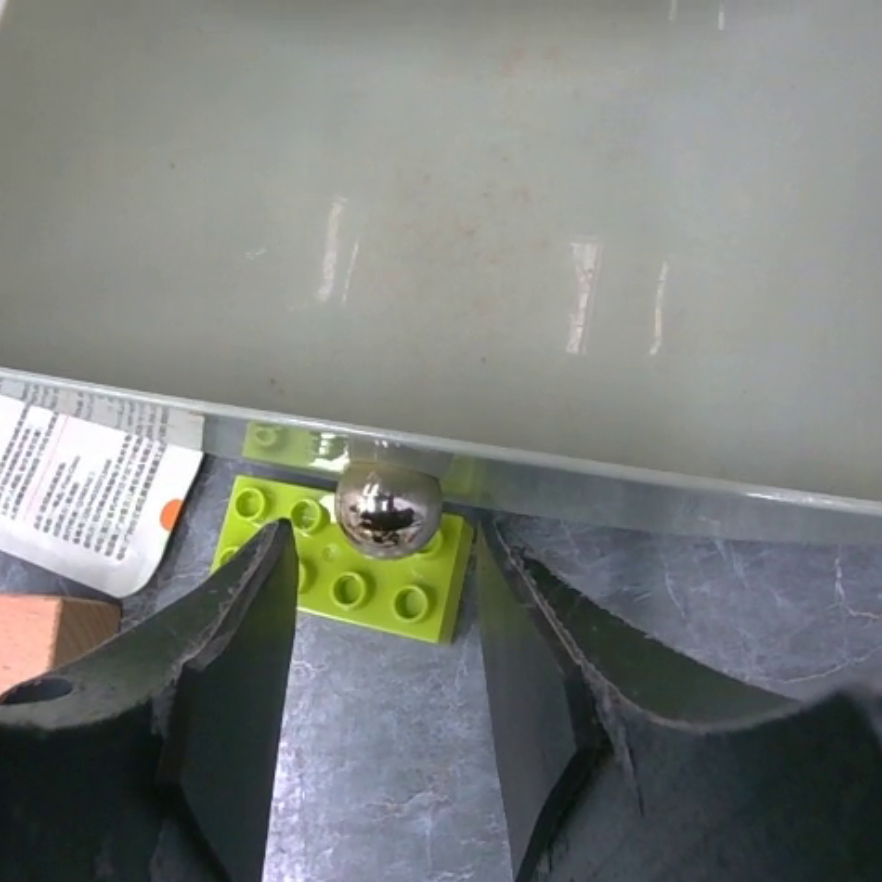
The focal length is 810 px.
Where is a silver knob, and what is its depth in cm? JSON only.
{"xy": [389, 496], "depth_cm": 16.5}
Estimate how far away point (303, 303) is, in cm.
22.5
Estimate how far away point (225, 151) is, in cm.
22.1
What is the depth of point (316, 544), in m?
0.207
